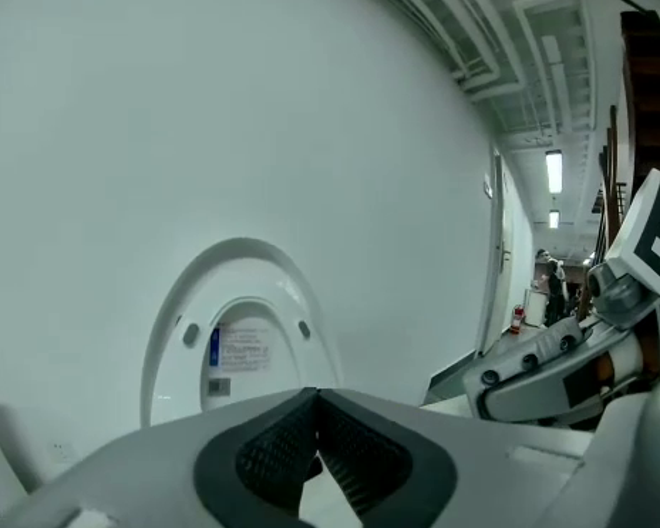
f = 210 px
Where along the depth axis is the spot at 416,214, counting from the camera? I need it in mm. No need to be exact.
874
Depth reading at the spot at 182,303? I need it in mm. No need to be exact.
311
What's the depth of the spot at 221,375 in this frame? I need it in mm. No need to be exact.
354
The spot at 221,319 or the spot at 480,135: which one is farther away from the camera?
spot at 480,135
